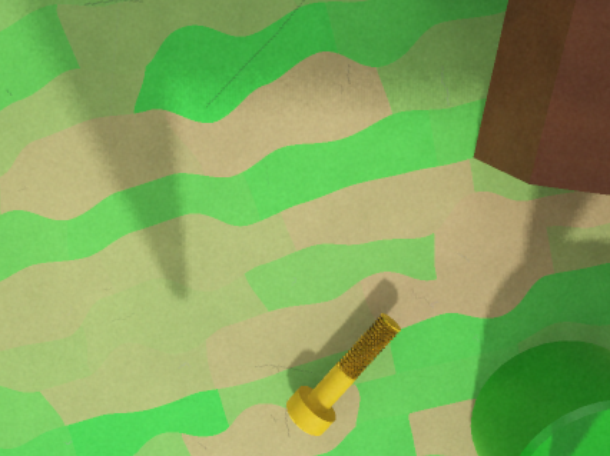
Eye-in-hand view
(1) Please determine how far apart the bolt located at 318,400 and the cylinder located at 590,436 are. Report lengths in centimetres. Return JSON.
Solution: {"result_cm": 5.7}
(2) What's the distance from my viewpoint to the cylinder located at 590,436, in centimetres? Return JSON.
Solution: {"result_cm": 11.2}
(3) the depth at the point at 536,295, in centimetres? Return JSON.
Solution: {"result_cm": 13.5}
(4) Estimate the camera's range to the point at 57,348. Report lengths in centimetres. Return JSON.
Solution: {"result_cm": 13.8}
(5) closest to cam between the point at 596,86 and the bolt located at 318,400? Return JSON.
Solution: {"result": "point at 596,86"}
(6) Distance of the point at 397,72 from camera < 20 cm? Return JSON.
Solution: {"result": true}
